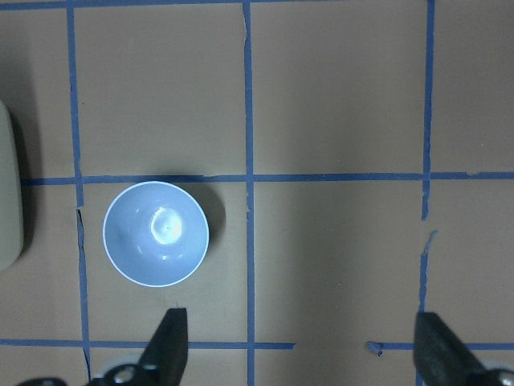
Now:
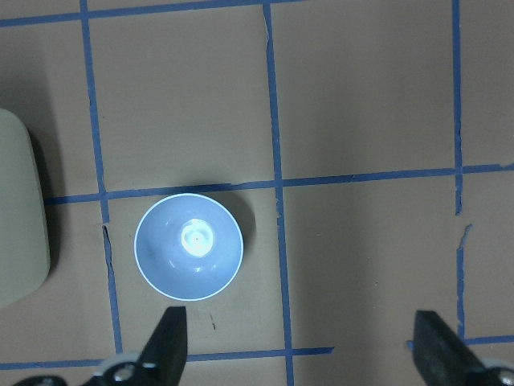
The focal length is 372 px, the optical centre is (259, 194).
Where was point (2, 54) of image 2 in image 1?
out of view
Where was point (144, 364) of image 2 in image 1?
on the gripper
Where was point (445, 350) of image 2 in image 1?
on the gripper
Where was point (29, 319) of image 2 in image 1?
out of view
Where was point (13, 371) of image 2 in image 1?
out of view
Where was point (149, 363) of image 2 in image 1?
on the gripper
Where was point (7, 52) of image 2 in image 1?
out of view
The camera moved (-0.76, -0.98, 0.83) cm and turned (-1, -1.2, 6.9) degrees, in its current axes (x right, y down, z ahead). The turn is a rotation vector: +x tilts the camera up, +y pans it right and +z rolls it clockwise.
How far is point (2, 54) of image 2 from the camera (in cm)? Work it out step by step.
Match in image 1: out of view, so can't triangulate
Depth ≈ 50.0 cm
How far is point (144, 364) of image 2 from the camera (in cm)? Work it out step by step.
Match in image 1: it moves with the camera, so can't triangulate
Depth ≈ 11.0 cm
